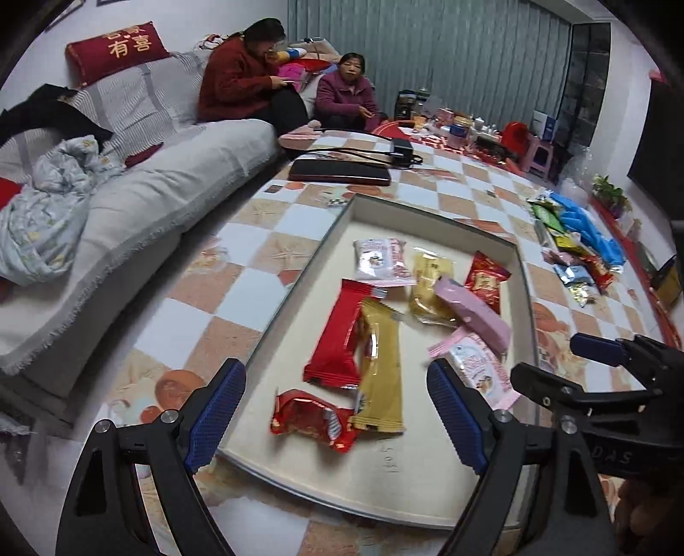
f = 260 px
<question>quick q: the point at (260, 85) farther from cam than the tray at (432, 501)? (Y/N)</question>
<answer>Y</answer>
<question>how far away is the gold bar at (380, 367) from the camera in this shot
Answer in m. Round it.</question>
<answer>0.16</answer>
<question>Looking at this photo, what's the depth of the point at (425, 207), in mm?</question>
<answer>345</answer>
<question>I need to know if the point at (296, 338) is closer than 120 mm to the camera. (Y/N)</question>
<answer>N</answer>
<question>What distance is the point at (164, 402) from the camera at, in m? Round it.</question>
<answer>0.16</answer>
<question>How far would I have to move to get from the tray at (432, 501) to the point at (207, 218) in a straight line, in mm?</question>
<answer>1195</answer>
